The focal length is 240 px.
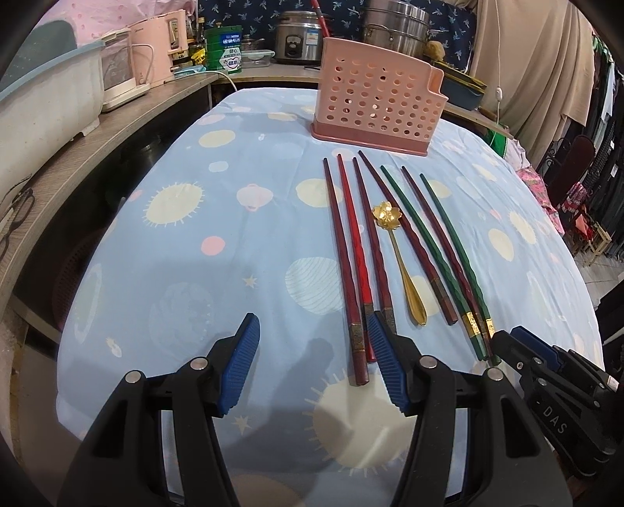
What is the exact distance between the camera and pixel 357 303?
16.0 centimetres

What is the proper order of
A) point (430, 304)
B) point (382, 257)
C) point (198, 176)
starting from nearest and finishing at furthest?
point (430, 304) → point (382, 257) → point (198, 176)

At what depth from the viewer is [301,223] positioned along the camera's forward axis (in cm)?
20.1

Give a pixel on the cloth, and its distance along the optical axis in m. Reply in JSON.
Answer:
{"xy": [234, 241], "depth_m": 0.181}

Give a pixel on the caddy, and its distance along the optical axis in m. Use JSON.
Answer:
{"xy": [376, 103], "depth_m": 0.260}

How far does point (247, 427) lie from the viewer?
10.3 cm

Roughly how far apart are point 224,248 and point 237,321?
0.061 m

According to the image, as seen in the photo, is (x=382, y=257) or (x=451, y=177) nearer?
(x=382, y=257)

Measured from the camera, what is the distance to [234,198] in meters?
0.213

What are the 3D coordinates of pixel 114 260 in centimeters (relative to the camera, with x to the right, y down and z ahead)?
(-17.3, 0.6, 15.7)

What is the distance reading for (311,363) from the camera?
0.132m

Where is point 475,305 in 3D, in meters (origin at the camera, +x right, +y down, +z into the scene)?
(0.135, 0.043, 0.163)

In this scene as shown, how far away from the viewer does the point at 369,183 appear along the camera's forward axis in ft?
0.820

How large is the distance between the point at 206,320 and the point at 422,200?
0.779ft

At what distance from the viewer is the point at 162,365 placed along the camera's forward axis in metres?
0.116

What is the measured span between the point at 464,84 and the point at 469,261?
81.8cm

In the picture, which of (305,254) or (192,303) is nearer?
(192,303)

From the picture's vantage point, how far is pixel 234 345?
8.8 centimetres

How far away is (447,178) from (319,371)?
30.1cm
